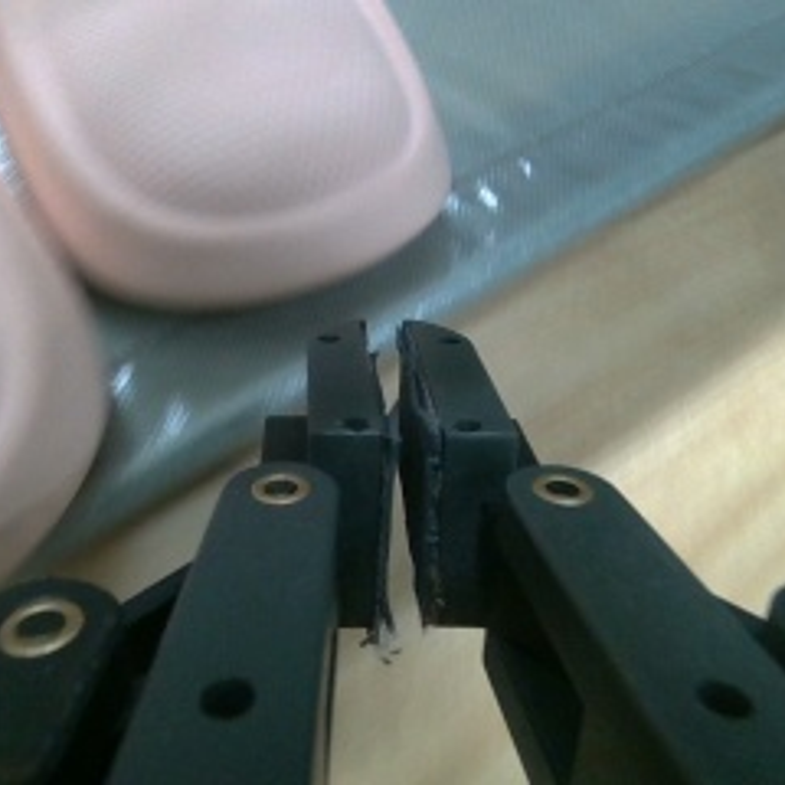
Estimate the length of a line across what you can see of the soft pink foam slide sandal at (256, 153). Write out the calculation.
True size ≈ 8.7 cm
Edge pixels: (14, 153), (446, 153)
Apparent size = 446 − 14 = 432 px
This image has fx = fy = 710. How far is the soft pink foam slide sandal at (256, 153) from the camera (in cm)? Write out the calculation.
Depth = focal length × true size / apparent size = 710 × 8.7 / 432 = 14.3 cm
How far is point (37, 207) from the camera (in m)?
0.14
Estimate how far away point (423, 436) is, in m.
0.08
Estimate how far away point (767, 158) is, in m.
0.19
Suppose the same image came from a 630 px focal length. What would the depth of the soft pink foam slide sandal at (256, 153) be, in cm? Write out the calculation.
Depth = focal length × true size / apparent size = 630 × 8.7 / 432 = 12.7 cm
